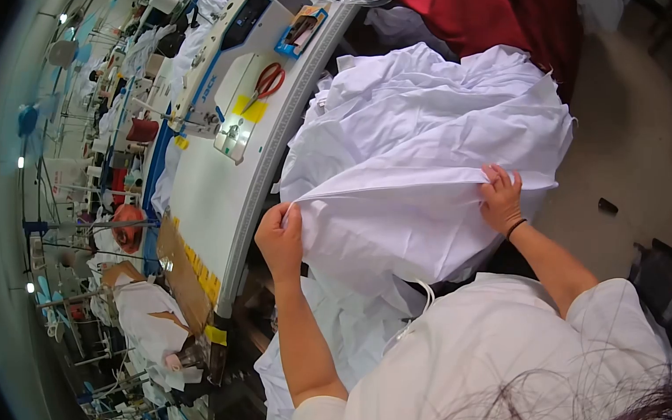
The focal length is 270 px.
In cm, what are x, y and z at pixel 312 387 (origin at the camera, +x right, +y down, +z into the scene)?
(-4.6, 26.5, 34.3)

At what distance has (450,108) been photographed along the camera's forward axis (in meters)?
0.544

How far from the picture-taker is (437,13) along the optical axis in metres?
0.654

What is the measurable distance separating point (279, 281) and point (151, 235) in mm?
1352

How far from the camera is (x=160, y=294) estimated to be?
1003 mm

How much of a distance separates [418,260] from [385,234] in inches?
3.68

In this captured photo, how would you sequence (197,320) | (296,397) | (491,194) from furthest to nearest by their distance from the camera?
(197,320), (491,194), (296,397)

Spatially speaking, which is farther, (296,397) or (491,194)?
(491,194)

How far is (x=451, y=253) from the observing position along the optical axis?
50.0 cm

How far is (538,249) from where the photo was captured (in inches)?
13.90

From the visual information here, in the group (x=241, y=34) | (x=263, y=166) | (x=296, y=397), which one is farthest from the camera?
(x=263, y=166)

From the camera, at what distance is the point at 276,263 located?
0.361m

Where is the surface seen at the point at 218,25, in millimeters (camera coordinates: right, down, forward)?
(-330, -477, 540)

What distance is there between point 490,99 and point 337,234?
17.20 inches

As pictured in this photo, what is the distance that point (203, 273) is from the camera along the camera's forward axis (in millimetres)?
885

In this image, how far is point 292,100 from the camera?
0.688m

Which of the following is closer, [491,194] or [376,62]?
[491,194]

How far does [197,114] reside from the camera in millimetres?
620

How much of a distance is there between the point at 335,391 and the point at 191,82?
75.2cm

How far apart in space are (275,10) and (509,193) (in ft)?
2.401

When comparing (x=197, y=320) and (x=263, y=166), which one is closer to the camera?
(x=263, y=166)

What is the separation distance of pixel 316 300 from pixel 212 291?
0.381m

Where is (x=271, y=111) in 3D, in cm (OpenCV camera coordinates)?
(-18.9, -27.6, 71.9)
